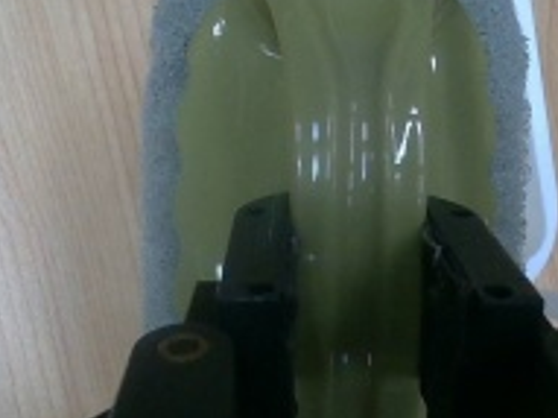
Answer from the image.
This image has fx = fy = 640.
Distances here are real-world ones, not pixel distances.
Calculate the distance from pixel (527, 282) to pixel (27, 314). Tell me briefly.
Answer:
roughly 15.2 cm
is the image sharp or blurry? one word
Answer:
Blurry
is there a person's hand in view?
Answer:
No, there's no hand visible in the photo.
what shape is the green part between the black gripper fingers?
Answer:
It's a long, smooth bar with rounded surfaces, like a handle.
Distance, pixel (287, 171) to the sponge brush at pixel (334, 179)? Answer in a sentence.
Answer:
They're about 1.0 cm apart.
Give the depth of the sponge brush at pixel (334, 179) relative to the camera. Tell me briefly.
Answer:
Close to 9.0 cm.
